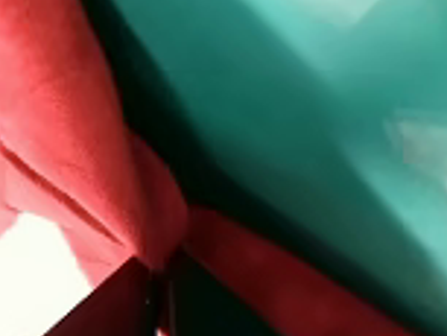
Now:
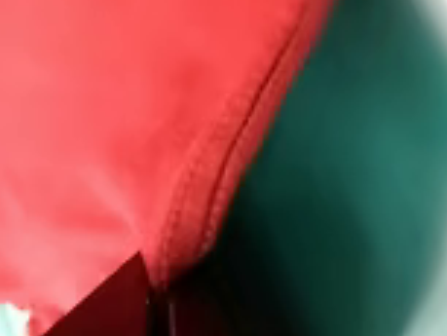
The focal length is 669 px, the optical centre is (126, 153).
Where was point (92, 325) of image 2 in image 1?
on the gripper
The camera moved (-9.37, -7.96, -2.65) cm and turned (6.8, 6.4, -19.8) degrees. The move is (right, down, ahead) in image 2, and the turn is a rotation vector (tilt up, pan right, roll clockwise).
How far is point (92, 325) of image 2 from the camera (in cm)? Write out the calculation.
In image 1: it moves with the camera, so can't triangulate
Estimated depth ≈ 11.9 cm
